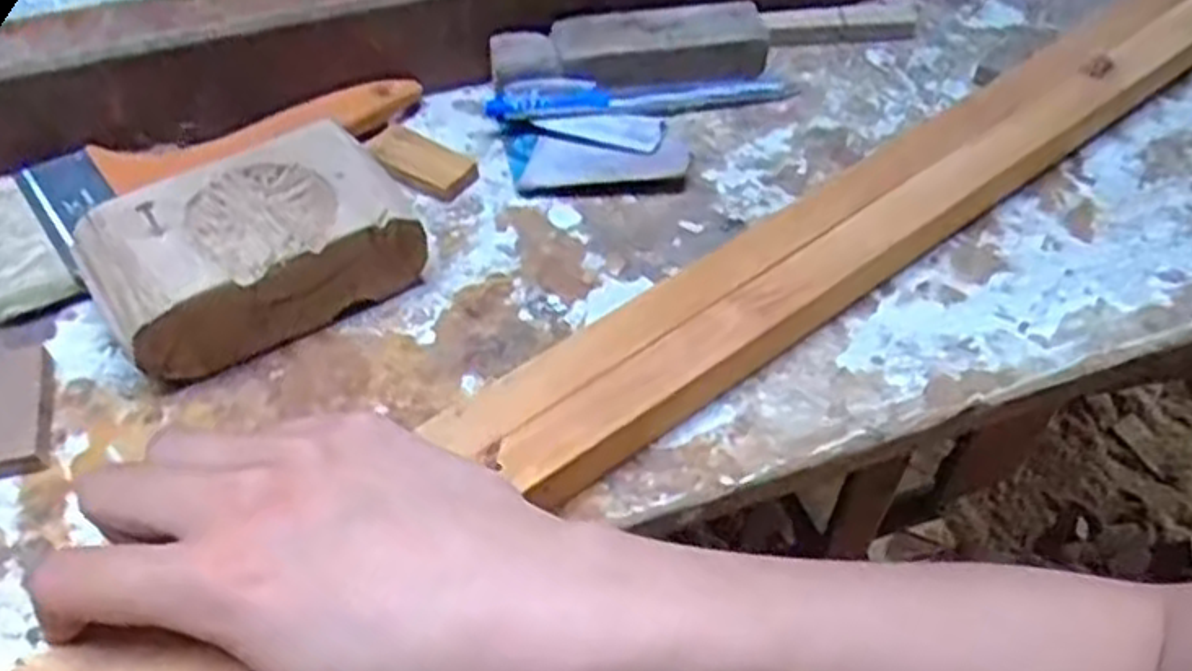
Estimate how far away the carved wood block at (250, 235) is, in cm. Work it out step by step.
Opposite edges: (101, 311), (406, 190)
Real span parallel to the image plane ≈ 11.2 cm
Span in the image = sqrt((406 - 101)^2 + (311 - 190)^2) = 328 px
Focal length ≈ 990 px
Distance = focal length * real span / span in the image = 990 * 11.2 / 328 = 33.8 cm
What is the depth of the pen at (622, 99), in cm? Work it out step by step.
Opposite edges: (484, 106), (795, 94)
Real span parallel to the image plane ≈ 13.1 cm
Span in the image = sqrt((795 - 484)^2 + (106 - 94)^2) = 311 px
Distance = focal length * real span / span in the image = 990 * 13.1 / 311 = 41.7 cm
